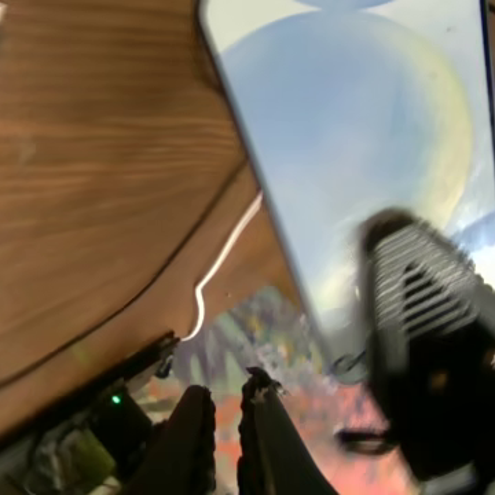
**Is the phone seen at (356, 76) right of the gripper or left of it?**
Right.

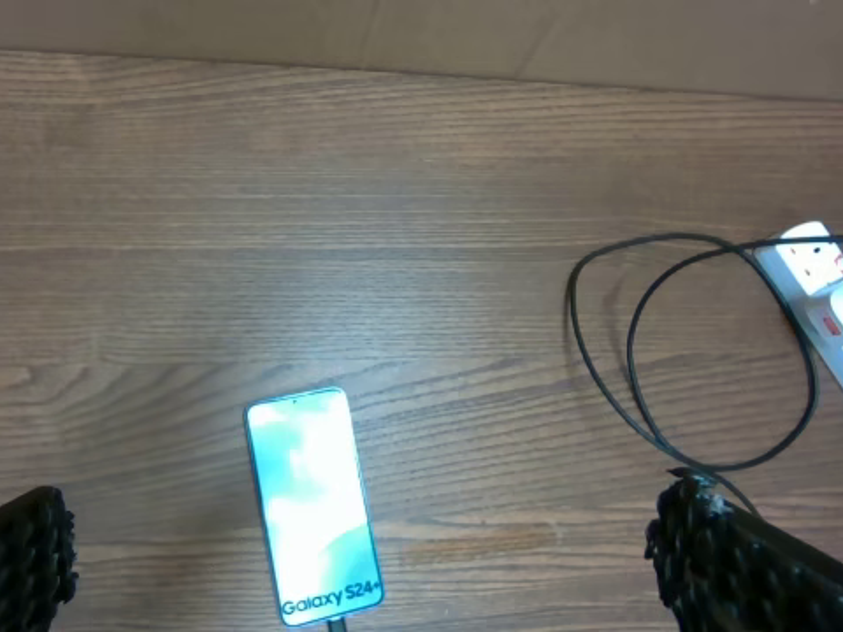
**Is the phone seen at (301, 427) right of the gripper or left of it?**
Left.

